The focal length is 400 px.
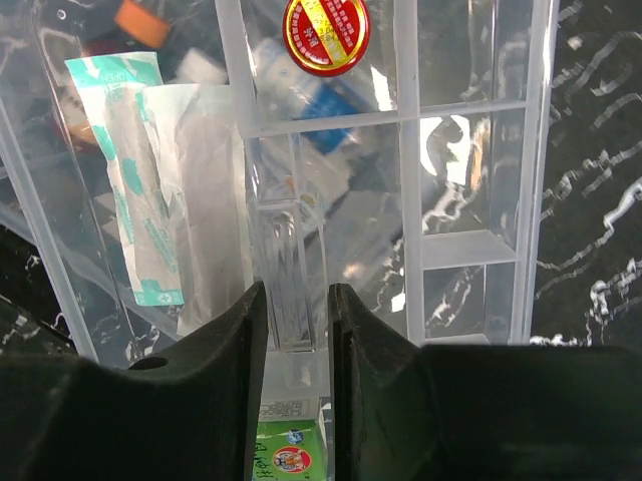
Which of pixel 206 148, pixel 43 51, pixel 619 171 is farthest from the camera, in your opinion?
pixel 619 171

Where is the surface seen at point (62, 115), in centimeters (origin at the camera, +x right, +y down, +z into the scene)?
(-17.5, -8.7, 26.4)

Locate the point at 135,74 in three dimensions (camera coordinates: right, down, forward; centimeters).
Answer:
(-5.8, -5.3, 12.2)

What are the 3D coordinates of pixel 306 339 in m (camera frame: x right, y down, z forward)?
(-0.006, 0.040, 0.165)

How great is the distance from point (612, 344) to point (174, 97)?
398 millimetres

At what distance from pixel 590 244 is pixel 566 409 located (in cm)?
34.3

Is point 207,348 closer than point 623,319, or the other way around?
point 207,348

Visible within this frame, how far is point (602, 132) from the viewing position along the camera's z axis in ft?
0.93

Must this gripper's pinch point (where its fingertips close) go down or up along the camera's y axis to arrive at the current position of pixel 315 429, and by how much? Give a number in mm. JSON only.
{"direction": "down", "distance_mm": 56}

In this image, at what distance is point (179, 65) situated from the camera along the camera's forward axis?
0.817 feet

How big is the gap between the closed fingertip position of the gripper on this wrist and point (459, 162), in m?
0.17

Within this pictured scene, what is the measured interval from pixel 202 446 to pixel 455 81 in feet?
0.89

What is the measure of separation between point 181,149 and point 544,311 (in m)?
0.33

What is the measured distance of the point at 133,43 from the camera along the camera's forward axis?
24.3cm

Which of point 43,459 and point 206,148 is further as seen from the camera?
point 206,148

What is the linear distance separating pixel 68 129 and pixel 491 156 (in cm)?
28.9

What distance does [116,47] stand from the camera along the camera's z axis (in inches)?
9.51

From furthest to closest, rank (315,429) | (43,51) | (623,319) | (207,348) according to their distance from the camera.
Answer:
(623,319) > (43,51) > (315,429) > (207,348)

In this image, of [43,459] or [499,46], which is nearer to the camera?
[43,459]

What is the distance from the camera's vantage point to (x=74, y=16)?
0.24m

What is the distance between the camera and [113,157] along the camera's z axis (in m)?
0.13

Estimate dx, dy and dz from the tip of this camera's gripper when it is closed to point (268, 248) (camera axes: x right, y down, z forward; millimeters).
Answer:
(-12, -15, 2)

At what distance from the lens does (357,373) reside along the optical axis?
63 millimetres

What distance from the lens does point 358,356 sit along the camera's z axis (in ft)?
0.26

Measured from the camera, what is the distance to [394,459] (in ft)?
0.17

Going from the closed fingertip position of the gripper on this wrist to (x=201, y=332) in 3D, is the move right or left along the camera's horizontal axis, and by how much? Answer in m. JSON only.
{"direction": "left", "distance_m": 0.020}

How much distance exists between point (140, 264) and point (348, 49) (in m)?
0.10
